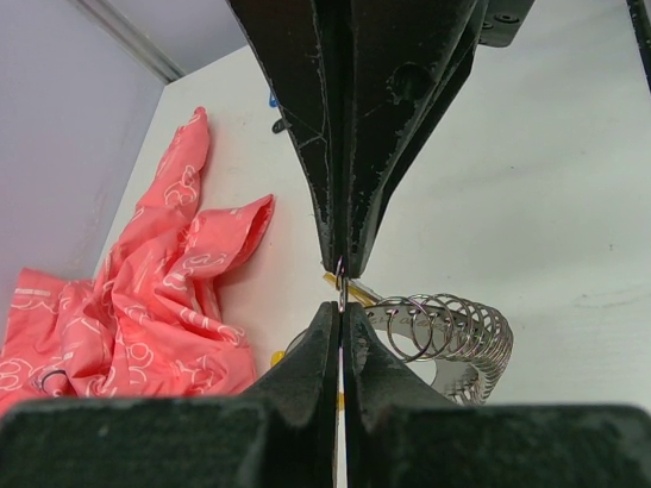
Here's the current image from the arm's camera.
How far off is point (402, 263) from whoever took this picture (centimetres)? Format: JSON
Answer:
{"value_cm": 39.7}
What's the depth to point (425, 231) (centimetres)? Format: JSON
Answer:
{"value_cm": 39.9}
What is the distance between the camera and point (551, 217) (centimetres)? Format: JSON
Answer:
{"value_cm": 34.2}
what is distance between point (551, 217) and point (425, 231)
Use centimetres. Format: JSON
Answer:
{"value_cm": 10.2}
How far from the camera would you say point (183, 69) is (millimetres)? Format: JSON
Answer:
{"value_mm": 895}
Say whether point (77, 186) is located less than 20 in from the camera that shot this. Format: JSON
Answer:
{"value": false}
